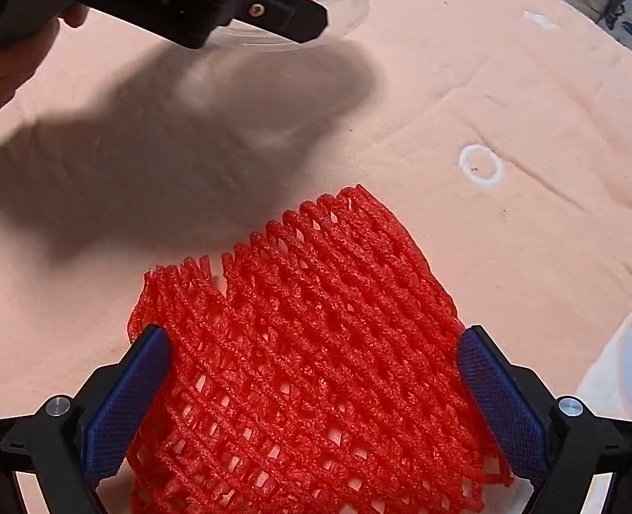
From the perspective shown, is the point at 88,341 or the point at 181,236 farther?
the point at 181,236

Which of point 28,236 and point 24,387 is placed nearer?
point 24,387

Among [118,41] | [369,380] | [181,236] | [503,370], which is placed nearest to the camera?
[503,370]

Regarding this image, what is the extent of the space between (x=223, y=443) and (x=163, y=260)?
70 millimetres

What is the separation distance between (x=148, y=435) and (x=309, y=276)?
0.077 meters

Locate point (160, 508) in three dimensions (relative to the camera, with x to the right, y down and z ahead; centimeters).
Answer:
(-4.7, 7.9, 8.6)

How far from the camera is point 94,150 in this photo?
0.495ft

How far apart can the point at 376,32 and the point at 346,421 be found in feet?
0.746

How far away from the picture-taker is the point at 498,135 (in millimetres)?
173

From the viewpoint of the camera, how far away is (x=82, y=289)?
4.76 inches

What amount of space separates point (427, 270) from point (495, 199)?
57 millimetres

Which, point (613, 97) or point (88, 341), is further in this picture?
point (613, 97)

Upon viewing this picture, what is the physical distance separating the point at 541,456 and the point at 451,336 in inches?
2.40

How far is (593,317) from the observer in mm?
130

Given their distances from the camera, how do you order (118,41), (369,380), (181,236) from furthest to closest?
1. (118,41)
2. (181,236)
3. (369,380)

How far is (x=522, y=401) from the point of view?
2.88 inches

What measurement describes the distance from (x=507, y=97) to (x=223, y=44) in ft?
0.558

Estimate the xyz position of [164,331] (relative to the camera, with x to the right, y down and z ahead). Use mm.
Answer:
(-46, 24, 105)

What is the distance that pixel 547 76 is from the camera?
0.211 metres

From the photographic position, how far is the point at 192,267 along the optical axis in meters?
0.125

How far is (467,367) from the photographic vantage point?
0.104m

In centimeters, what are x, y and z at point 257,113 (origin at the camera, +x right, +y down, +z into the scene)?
(-2.8, -6.9, 16.6)

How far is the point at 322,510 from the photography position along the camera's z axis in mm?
90
